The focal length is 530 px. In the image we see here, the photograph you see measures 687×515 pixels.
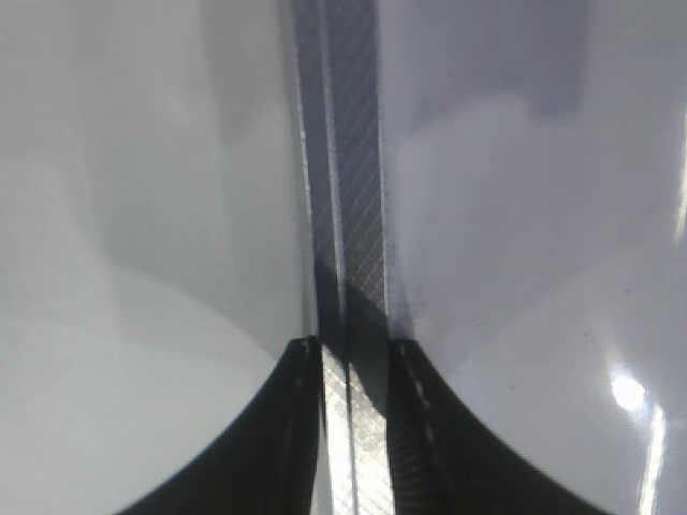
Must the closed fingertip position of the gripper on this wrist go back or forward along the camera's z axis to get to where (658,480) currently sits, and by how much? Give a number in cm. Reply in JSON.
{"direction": "forward", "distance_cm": 3.2}

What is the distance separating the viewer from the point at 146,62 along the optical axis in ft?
0.34

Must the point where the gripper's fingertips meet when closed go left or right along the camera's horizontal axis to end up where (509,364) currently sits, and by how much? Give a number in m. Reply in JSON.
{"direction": "right", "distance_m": 0.039}

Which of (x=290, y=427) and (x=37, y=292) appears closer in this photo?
(x=290, y=427)

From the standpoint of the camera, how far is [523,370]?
5.22 inches

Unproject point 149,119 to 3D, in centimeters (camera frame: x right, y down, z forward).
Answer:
(-3.9, -2.5, 10.8)

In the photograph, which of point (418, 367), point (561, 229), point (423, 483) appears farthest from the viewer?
point (561, 229)

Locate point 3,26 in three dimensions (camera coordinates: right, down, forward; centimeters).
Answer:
(-6.3, -4.0, 9.9)

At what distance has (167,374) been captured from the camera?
126mm

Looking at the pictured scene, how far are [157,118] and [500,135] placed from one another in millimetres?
71

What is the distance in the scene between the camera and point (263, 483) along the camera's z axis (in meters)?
0.07

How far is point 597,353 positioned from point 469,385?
1.33 inches

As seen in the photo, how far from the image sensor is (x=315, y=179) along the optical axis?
0.11m

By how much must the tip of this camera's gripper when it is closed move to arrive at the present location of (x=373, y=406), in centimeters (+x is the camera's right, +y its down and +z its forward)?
(0.5, 0.8, 0.7)

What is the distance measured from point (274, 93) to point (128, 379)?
0.244 ft

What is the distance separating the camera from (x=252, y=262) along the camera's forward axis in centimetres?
12.1

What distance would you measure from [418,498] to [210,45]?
0.09 m

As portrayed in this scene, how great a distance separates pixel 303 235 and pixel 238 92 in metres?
0.03

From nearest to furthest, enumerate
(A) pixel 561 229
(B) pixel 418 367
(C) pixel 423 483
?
(C) pixel 423 483 < (B) pixel 418 367 < (A) pixel 561 229

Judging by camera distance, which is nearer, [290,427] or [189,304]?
[290,427]

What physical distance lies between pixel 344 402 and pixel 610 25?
100 mm

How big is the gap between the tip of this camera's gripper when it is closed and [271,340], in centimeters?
2.2

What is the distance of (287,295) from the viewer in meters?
0.12

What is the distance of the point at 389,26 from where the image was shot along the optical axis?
10.2cm

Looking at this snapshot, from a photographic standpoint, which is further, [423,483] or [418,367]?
[418,367]

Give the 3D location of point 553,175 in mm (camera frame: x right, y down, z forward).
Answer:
(46, -14, 117)

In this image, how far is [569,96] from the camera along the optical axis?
11.1 cm
